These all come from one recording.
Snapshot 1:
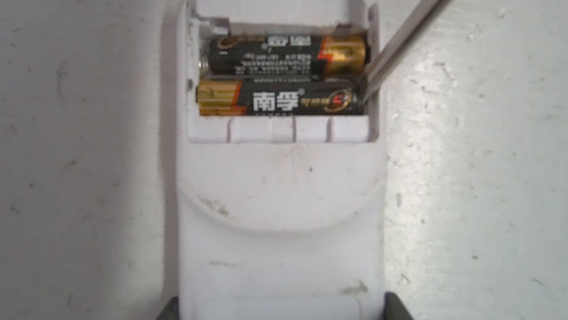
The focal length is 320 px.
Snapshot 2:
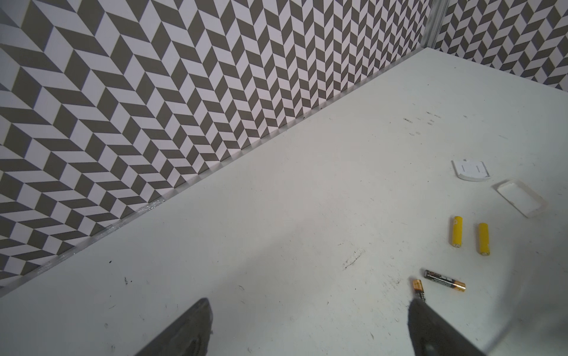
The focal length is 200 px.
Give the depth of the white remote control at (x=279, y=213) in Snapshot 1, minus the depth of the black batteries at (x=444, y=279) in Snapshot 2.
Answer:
-16.7 centimeters
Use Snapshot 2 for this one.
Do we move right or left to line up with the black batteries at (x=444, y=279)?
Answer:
right
